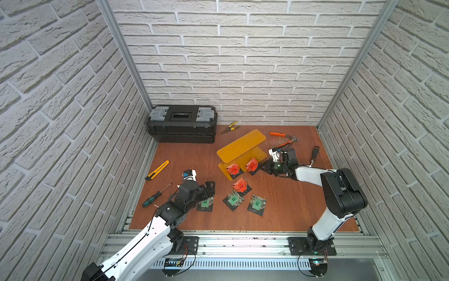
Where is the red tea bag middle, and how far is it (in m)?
(240, 186), 0.933 m
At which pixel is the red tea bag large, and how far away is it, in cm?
(233, 169), 98.8 cm
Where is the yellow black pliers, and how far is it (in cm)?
(230, 128), 120.4 cm
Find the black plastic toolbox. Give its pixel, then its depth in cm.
(166, 124), 100.0 cm
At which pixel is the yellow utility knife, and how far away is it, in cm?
(153, 174), 96.9 cm
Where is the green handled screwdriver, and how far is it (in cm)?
(150, 199), 86.5 cm
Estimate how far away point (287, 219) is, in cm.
83.3
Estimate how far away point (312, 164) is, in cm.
102.3
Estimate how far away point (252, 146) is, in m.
0.94
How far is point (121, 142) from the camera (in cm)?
85.0
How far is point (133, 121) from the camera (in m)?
0.96
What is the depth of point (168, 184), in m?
0.95
